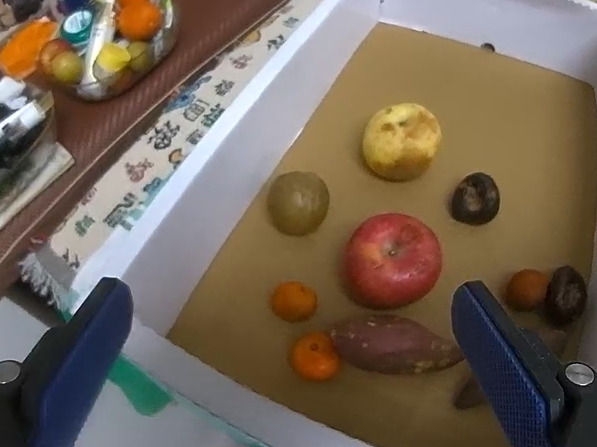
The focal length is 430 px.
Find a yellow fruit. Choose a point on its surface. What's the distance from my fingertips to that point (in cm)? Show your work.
Where the fingertips would meet: pixel (288, 276), depth ≈ 13.1 cm
Yellow fruit: pixel (404, 133), depth ≈ 33.2 cm
Ahead = object depth - fingertip depth = 33.2 - 13.1 = 20.1 cm
Right of the fingertips ≈ 9.2 cm
Down from the fingertips ≈ -6.0 cm
Straight-line distance = √(ahead² + right² + down²) = √(20.1² + 9.2² + (-6.0)²) = 22.9 cm
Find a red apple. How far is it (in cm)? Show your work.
Pixel: (392, 255)
Edges: (392, 213), (392, 307)
Size in the image = 307 - 213 = 94 px
Physical size ≈ 6.3 cm
Distance from the camera = focal length × physical size / size in the image = 430 × 6.3 / 94 = 28.8 cm
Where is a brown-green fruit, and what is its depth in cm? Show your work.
Pixel: (296, 196)
Edges: (298, 171), (298, 235)
Size in the image = 235 - 171 = 64 px
Physical size ≈ 4.9 cm
Distance from the camera = focal length × physical size / size in the image = 430 × 4.9 / 64 = 32.9 cm
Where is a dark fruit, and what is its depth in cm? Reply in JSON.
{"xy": [476, 202], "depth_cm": 31.8}
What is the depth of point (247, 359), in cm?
28.1
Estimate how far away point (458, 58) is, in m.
0.462
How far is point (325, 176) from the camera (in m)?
0.377
